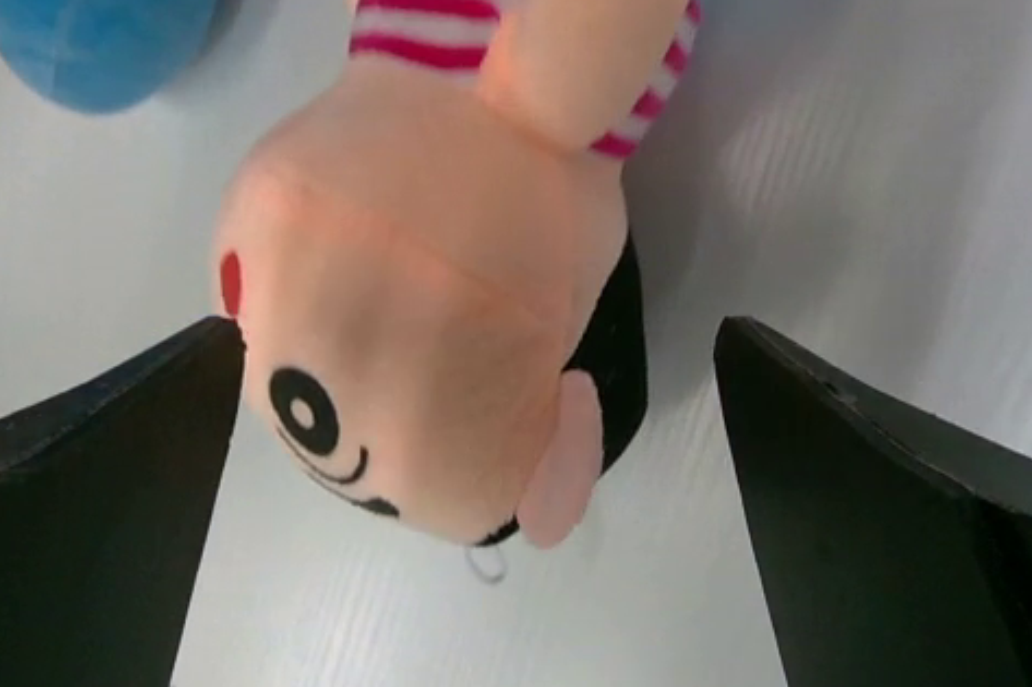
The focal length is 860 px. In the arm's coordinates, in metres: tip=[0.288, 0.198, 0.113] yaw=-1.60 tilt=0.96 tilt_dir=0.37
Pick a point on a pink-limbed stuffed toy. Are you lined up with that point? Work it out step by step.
Pink-limbed stuffed toy: pixel (424, 230)
Spot straight below the gripper: (487, 329)
Offset right in the image: about -0.012 m
Offset up in the image: about 0.018 m
Image right, in the arm's axes = (cos(yaw), sin(yaw)) = (cos(-1.60), sin(-1.60)) = (-0.029, -1.000)
Image up, in the arm's axes = (-sin(yaw), cos(yaw)) = (1.000, -0.029)
Move = offset right * image right + offset up * image up = -0.012 * (-0.029, -1.000) + 0.018 * (1.000, -0.029) = (0.018, 0.011) m
Goal = tip + move = (0.288, 0.198) + (0.018, 0.011) = (0.306, 0.209) m
Length of the move = sqrt(0.018^2 + 0.011^2) = 0.021 m
Lined up (within 0.02 m)? 0.021 >= 0.02, so no
